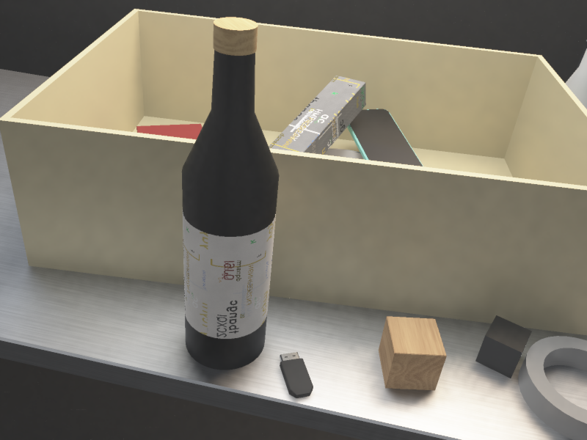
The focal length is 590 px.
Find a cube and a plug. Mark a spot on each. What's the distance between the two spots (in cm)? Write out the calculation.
Cube: at (502, 346), depth ~ 54.4 cm
Plug: at (296, 375), depth ~ 52.5 cm
Offset across the image ~ 19.4 cm
Depth offset = 54.4 - 52.5 = 1.9 cm
Straight-line distance = sqrt(offset across the image**2 + depth offset**2) = sqrt(19.4**2 + 1.9**2) = 19.5 cm
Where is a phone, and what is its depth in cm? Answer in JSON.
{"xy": [381, 138], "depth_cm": 82.5}
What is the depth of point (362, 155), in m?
0.802
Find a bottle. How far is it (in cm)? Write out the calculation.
Pixel: (229, 212)
Opposite edges: (182, 193), (276, 193)
Size in the image = 276 - 182 = 94 px
Actual size ~ 7.3 cm
Distance = focal length * actual size / size in the image = 590 * 7.3 / 94 = 45.8 cm
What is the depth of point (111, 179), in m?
0.558
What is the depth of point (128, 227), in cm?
58.8
